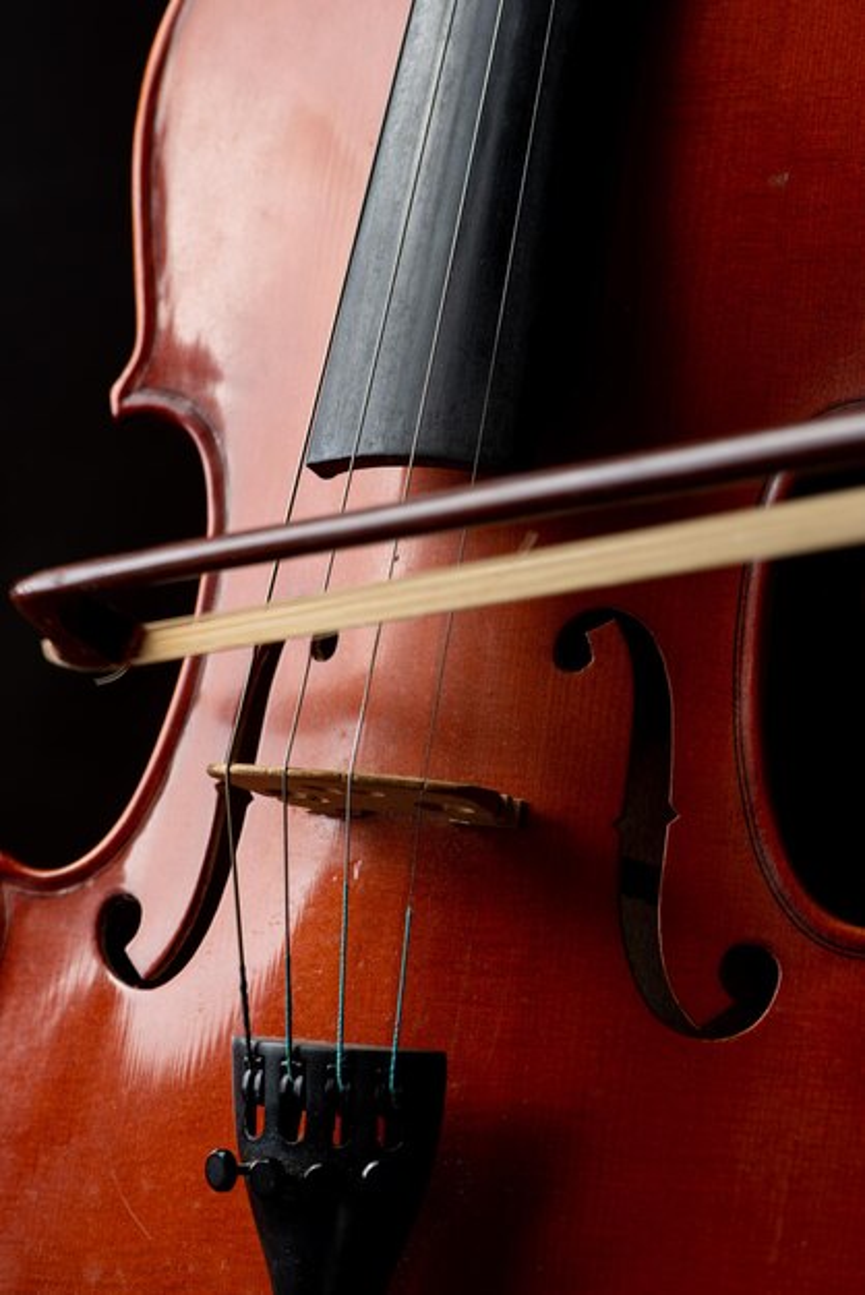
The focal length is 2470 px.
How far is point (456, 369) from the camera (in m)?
0.370
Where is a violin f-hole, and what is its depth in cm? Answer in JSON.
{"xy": [650, 840], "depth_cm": 34.6}
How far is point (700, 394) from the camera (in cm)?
37.6
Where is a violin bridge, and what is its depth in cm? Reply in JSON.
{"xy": [377, 797], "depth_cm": 34.4}
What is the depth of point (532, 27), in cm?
39.2
